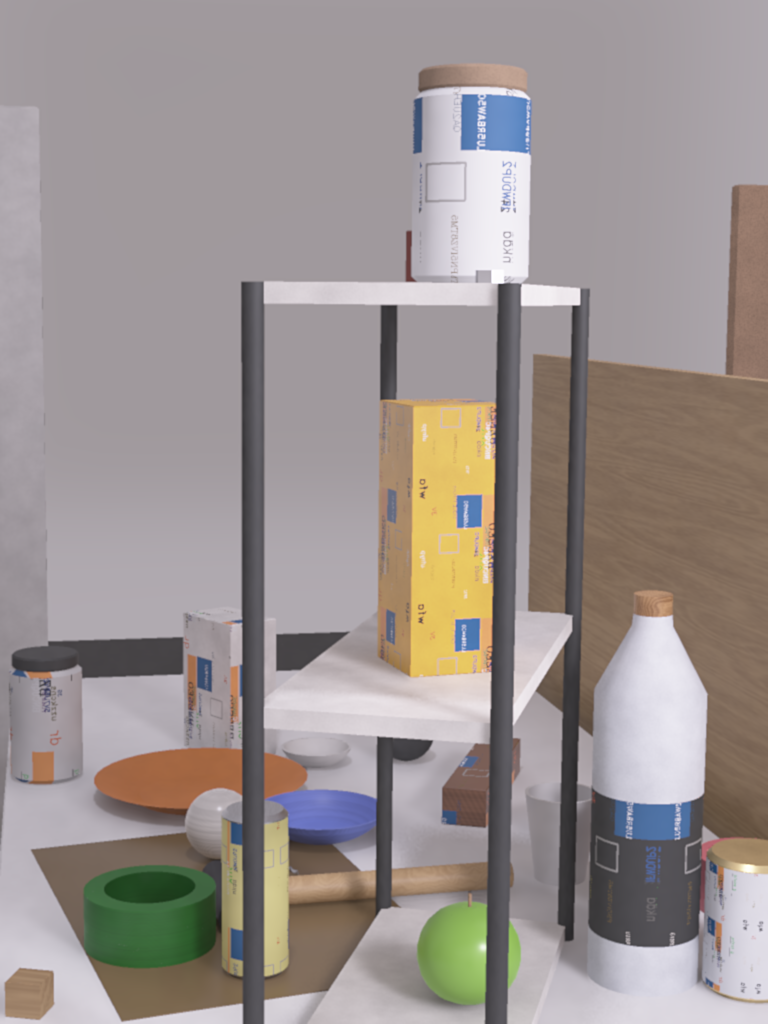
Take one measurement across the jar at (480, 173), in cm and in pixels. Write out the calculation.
Real span ≈ 7.8 cm
Edge pixels: (413, 172), (529, 174)
Span in the image = √((529 − 413)² + (174 − 172)²) = 116 px
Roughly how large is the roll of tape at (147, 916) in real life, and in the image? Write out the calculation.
Real span ≈ 10.7 cm
Edge pixels: (84, 916), (215, 916)
Span in the image = 215 − 84 = 131 px
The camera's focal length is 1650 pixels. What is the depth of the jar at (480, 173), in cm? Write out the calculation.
Depth = focal length × real span ÷ span in the image = 1650 × 7.8 ÷ 116 = 110.9 cm
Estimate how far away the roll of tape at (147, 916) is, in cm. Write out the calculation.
Depth = focal length × real span ÷ span in the image = 1650 × 10.7 ÷ 131 = 134.8 cm
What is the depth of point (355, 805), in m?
1.706
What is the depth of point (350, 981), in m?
1.276
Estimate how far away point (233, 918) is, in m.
1.302
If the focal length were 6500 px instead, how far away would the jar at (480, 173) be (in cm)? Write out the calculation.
Depth = focal length × real span ÷ span in the image = 6500 × 7.8 ÷ 116 = 437.1 cm
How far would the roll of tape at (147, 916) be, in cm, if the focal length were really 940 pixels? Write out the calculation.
Depth = focal length × real span ÷ span in the image = 940 × 10.7 ÷ 131 = 76.8 cm
